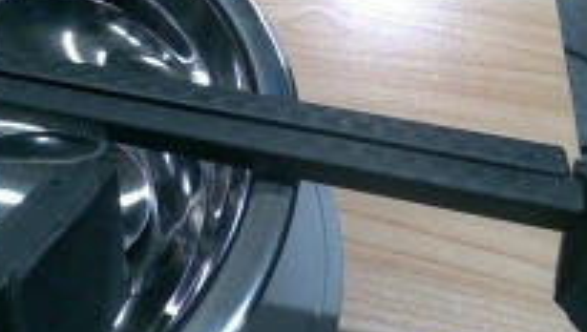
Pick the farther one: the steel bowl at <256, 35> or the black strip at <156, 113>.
steel bowl
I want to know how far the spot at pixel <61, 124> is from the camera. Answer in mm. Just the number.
86
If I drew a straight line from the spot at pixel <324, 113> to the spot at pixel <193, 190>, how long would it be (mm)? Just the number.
47
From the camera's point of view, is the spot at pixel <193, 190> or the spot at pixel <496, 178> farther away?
spot at pixel <193, 190>
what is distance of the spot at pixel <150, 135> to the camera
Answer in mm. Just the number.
84
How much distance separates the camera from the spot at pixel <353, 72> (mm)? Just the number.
180
